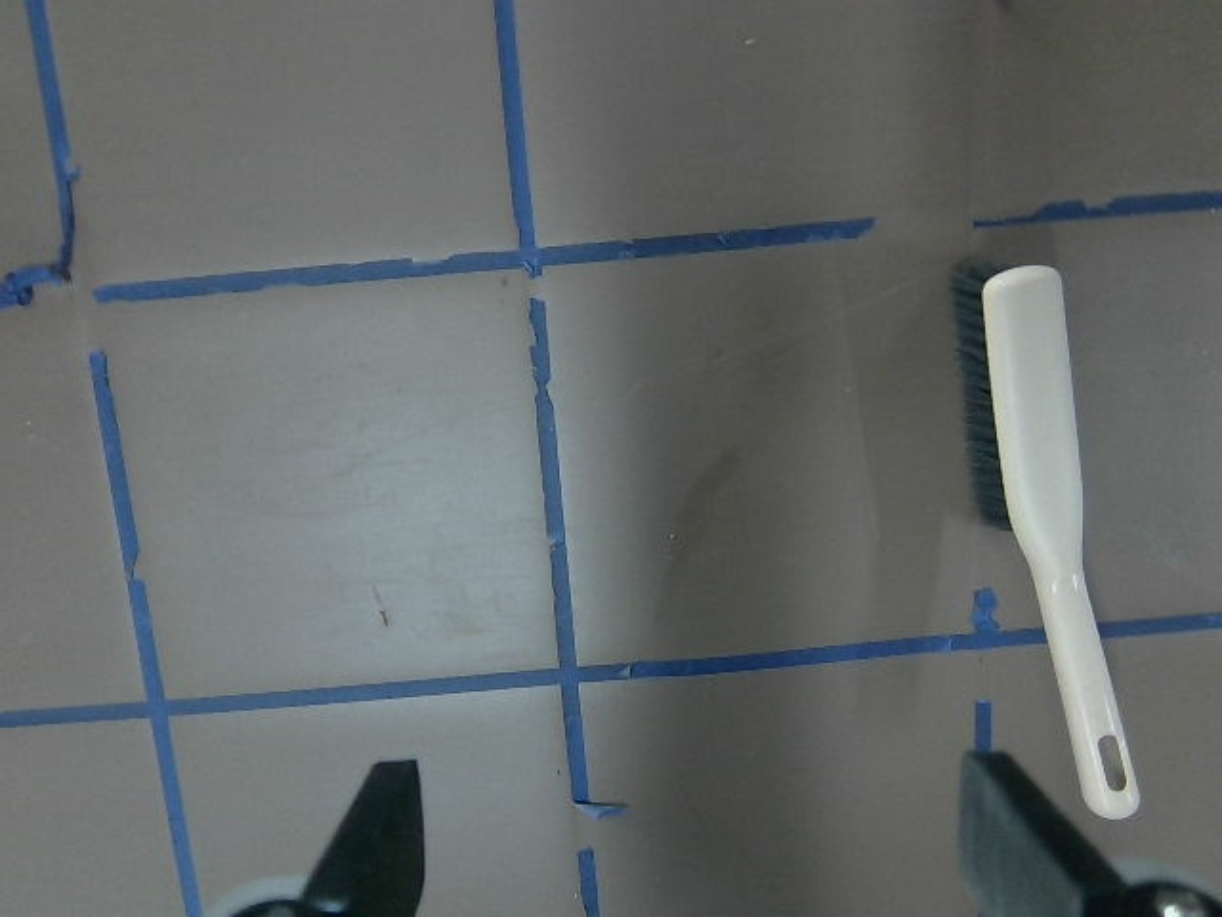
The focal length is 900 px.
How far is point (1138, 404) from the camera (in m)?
0.50
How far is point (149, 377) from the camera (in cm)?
49.1
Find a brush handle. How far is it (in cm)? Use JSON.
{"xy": [1024, 300], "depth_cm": 43.3}
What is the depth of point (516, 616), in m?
0.52
